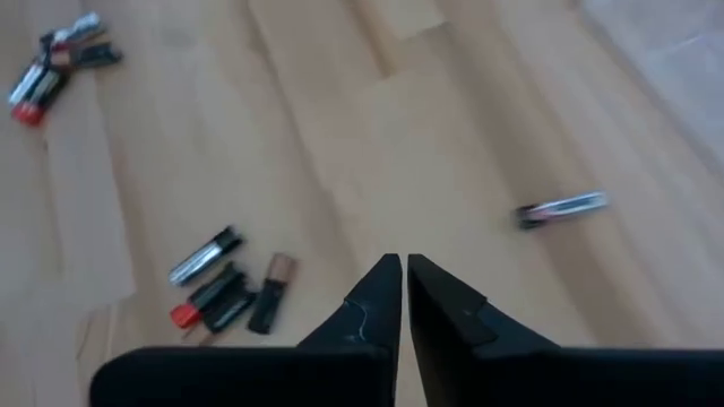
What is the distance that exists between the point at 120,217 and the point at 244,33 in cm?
16.9

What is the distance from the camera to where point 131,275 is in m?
0.243

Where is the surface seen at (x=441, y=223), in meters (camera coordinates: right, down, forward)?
(0.049, 0.011, 0.234)

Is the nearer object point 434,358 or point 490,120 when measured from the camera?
point 434,358

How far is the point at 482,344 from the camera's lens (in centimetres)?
5.7

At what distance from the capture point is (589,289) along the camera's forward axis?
0.704 feet

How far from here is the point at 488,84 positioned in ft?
0.850

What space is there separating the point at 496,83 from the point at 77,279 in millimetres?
318

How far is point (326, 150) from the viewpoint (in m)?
0.256

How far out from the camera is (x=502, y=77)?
26.0 cm

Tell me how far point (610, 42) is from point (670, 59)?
0.040 metres

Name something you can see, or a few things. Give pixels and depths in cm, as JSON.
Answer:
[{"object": "single battery", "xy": [562, 208], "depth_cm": 22.2}]

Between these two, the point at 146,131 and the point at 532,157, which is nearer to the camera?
the point at 532,157

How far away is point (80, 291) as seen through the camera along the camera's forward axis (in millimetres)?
243

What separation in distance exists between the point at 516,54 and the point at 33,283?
0.373 meters

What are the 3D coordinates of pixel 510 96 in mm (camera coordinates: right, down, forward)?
(101, -76, 255)

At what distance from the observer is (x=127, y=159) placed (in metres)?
0.269

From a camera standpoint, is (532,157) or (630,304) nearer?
(630,304)
